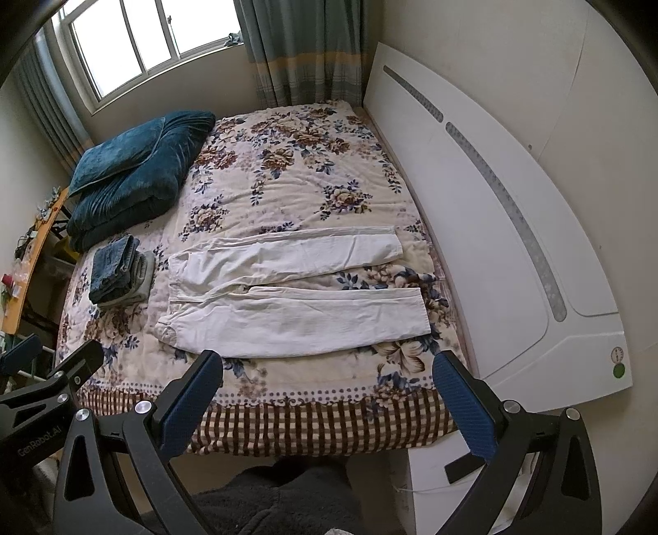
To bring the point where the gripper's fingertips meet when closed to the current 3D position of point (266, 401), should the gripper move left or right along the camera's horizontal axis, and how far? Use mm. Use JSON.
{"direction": "left", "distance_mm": 168}

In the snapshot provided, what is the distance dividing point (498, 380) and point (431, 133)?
0.872 meters

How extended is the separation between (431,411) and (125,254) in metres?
1.130

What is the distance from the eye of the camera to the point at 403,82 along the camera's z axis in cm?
88.4

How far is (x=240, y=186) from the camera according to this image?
1.020 meters

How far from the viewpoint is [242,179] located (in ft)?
3.408

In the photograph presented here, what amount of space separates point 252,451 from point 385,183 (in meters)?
1.063

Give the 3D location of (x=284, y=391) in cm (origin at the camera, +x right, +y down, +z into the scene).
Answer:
(-11.8, 30.7, 63.3)

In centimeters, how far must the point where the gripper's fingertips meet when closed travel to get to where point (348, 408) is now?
56.4

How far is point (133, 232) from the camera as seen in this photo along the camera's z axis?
0.940 metres

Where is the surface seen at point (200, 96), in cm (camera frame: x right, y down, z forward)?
(-93.4, -133.1, 131.1)

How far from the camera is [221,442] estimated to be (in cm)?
53.4

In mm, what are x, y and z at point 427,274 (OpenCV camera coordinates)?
(322, -12, 774)

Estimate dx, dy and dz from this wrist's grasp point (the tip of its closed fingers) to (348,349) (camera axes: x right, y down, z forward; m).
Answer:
(0.058, 0.159, 0.551)

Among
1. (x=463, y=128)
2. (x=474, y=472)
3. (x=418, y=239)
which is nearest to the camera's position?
(x=474, y=472)

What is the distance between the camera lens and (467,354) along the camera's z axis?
0.666 metres

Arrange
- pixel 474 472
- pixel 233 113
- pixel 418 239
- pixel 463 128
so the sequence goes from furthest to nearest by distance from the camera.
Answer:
pixel 233 113 > pixel 418 239 > pixel 463 128 > pixel 474 472

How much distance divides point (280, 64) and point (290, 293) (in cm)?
150.3

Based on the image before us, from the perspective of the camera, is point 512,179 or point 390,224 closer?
point 512,179

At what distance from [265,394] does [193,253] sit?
57.2 cm

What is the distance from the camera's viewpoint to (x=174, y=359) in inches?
26.38

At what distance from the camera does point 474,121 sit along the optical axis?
55.5 cm

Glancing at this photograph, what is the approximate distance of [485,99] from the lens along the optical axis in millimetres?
485

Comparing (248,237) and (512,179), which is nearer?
(512,179)

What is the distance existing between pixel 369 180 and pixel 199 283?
77.2 cm

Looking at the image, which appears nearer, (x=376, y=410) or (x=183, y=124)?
(x=376, y=410)

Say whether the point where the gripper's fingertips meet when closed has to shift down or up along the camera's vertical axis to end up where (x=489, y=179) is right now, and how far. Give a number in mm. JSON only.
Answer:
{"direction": "up", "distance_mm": 313}
